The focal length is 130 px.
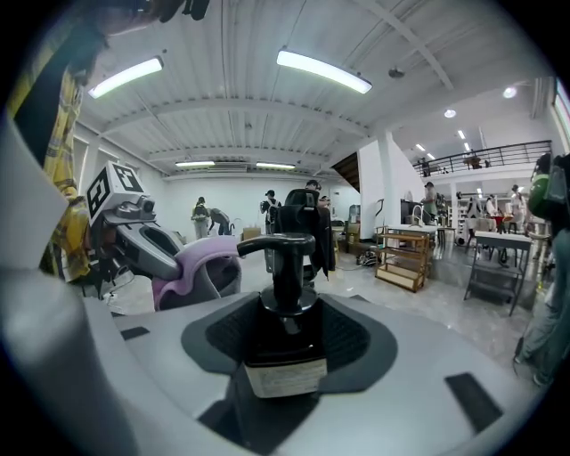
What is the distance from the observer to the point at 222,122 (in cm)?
218.2

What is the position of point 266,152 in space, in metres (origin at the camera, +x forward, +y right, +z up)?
(3.520, -0.619, 2.188)

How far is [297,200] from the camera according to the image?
1087mm

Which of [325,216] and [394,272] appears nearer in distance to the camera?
[325,216]

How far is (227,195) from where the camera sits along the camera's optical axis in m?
4.621

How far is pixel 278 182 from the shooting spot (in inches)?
192.45

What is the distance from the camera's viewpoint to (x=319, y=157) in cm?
387.9

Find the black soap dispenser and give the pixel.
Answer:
[283,307]

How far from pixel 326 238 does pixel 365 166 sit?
2.893m

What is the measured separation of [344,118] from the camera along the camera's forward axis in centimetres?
212.2

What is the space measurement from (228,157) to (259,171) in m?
1.242

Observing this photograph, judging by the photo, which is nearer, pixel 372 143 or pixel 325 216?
pixel 325 216

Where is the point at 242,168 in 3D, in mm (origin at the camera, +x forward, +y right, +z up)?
(4245, -1562, 2068)

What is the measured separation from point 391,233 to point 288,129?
117.11 inches

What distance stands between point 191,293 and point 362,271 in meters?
2.552

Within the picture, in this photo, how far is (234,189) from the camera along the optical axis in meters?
4.641

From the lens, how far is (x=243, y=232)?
4.532 meters

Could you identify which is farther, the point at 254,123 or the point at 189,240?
the point at 189,240
